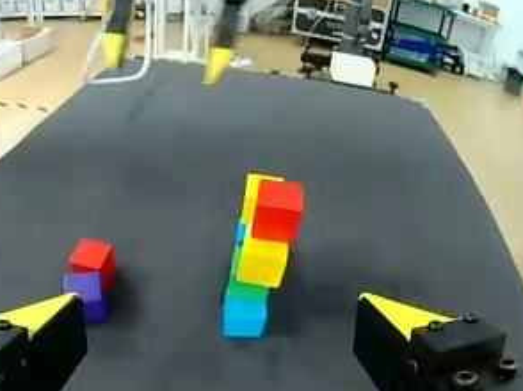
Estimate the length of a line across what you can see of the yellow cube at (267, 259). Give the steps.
True size ≈ 3.2 cm
Opposite edges: (240, 253), (287, 264)
Apparent size = sqrt((287 - 240)^2 + (264 - 253)^2) = 48 px
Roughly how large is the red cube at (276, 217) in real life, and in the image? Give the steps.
True size ≈ 4.0 cm
Opposite edges: (273, 241), (283, 181)
Apparent size = sqrt((283 - 273)^2 + (241 - 181)^2) = 61 px
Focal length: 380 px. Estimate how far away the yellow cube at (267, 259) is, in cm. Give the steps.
Depth = focal length * true size / apparent size = 380 * 3.2 / 48 = 25.3 cm
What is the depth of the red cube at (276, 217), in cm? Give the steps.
Depth = focal length * true size / apparent size = 380 * 4.0 / 61 = 24.9 cm
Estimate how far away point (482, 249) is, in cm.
37.7
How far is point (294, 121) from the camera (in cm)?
60.1
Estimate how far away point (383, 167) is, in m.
0.51
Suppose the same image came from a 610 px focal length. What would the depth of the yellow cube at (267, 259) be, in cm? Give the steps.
Depth = focal length * true size / apparent size = 610 * 3.2 / 48 = 40.7 cm
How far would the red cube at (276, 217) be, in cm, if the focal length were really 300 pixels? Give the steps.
Depth = focal length * true size / apparent size = 300 * 4.0 / 61 = 19.7 cm
